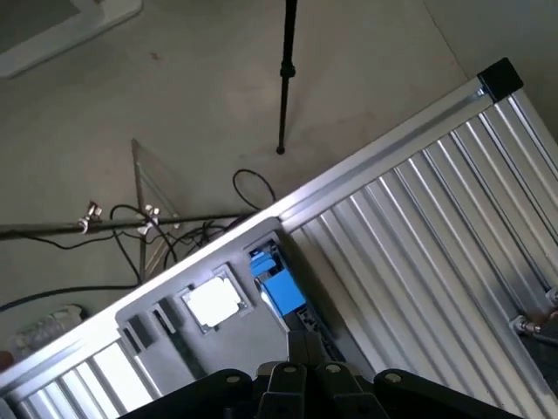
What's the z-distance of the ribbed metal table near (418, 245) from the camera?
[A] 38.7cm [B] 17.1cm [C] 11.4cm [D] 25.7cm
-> [A] 38.7cm
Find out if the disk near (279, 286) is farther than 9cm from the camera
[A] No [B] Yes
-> [B] Yes
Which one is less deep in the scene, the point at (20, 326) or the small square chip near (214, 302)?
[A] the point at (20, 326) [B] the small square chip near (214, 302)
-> [B] the small square chip near (214, 302)
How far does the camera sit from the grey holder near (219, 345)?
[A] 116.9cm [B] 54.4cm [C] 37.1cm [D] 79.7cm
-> [C] 37.1cm
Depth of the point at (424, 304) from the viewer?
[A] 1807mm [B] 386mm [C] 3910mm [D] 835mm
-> [B] 386mm
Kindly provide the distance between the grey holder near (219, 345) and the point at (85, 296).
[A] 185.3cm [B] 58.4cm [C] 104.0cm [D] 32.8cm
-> [C] 104.0cm
